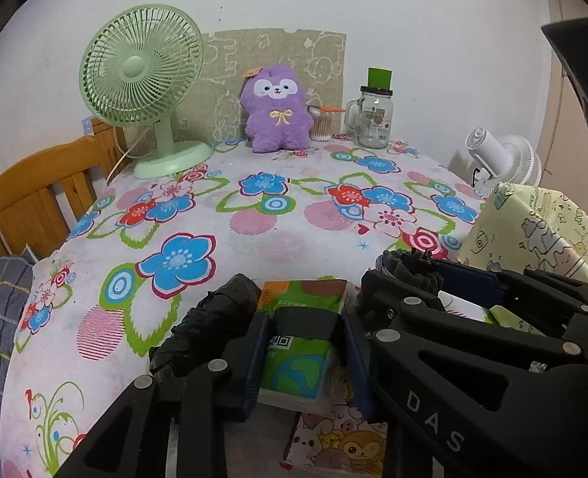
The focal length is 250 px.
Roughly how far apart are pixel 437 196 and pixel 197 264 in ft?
1.147

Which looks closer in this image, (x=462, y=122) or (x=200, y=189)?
(x=200, y=189)

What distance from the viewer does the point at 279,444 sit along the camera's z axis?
0.350 feet

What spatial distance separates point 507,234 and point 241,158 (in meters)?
0.434

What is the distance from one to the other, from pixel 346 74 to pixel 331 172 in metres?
0.350

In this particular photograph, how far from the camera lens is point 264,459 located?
0.098m

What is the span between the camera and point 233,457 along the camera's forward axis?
98 mm

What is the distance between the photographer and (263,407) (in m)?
0.125

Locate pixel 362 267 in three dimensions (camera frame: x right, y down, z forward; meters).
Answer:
(0.062, 0.025, 0.221)

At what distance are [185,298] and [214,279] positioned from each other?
0.102ft

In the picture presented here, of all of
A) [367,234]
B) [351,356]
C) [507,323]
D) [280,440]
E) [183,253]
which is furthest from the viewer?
[367,234]

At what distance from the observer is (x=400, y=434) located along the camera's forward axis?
0.153ft

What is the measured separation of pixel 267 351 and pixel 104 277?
217 millimetres

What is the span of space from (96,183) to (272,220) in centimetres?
59.5

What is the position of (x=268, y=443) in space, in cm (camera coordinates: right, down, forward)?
(-1.6, 11.4, 10.7)

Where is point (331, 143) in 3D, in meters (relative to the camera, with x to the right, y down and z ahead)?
(0.083, -0.218, 0.541)

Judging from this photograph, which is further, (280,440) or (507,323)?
(507,323)

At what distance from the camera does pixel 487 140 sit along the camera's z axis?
53.2 cm

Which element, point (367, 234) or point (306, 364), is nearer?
point (306, 364)

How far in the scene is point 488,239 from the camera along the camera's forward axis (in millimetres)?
167

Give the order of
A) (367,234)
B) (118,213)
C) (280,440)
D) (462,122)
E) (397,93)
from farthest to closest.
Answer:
(462,122)
(397,93)
(118,213)
(367,234)
(280,440)

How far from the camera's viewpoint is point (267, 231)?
0.266 metres

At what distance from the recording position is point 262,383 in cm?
9.3
